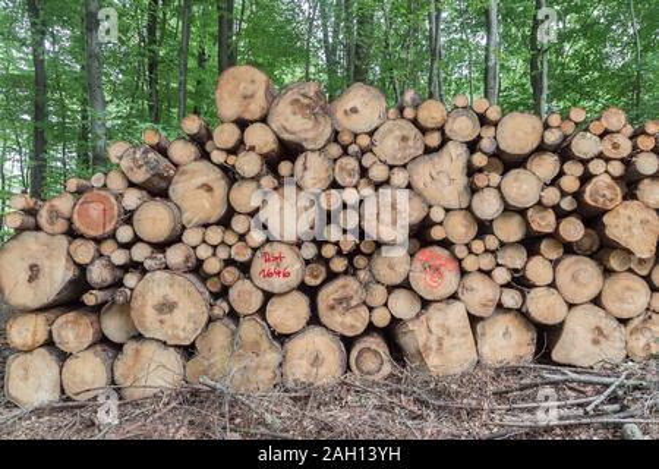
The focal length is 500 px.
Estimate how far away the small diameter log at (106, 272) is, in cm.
300.0
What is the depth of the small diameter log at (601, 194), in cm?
305.5
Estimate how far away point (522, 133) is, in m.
3.102
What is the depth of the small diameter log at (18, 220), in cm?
295.7
